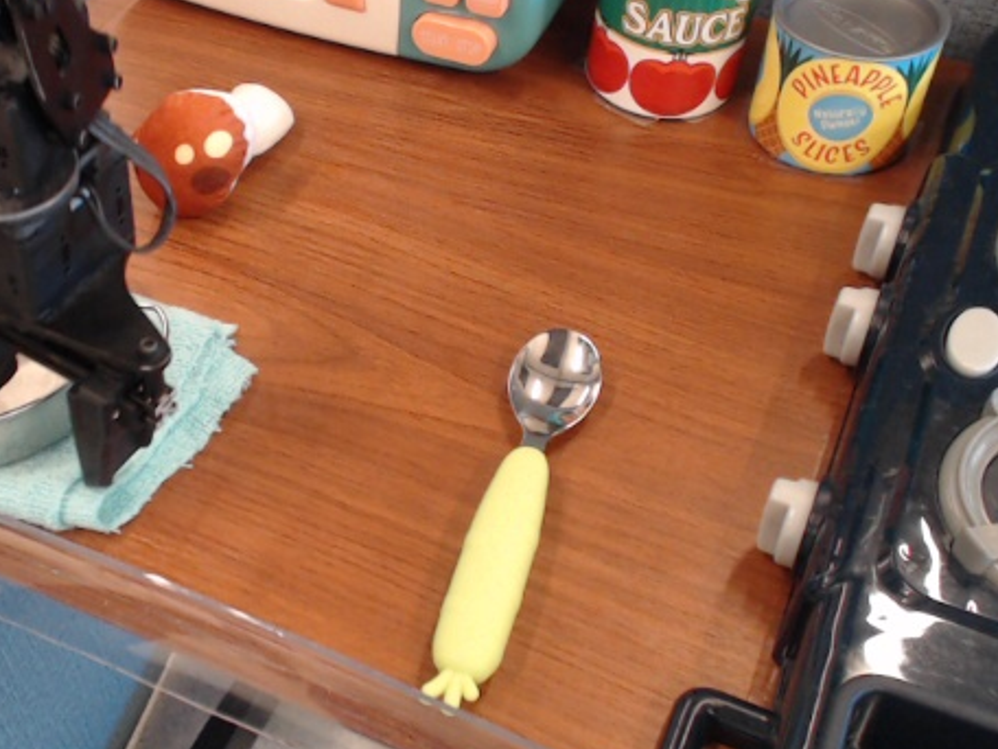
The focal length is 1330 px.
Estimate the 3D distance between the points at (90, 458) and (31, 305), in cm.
5.7
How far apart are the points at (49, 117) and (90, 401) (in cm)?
8.9
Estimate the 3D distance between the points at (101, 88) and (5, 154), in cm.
3.4
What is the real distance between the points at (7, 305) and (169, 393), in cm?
5.2
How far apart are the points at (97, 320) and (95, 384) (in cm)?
1.9
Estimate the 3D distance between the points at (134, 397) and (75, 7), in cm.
11.5
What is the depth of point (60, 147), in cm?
35.6
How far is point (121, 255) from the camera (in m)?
0.399
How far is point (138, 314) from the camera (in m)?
0.384
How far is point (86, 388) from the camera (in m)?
0.383
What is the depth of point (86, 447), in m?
0.402
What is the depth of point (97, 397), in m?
0.381
